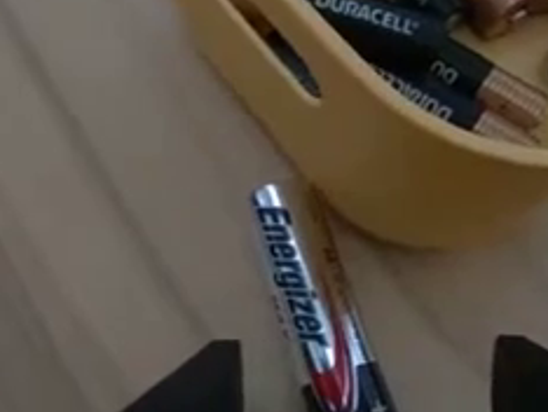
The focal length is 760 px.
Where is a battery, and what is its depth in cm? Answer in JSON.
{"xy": [345, 389], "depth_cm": 12.6}
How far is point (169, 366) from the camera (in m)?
0.135
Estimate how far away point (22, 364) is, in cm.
13.2
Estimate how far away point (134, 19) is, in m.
0.159
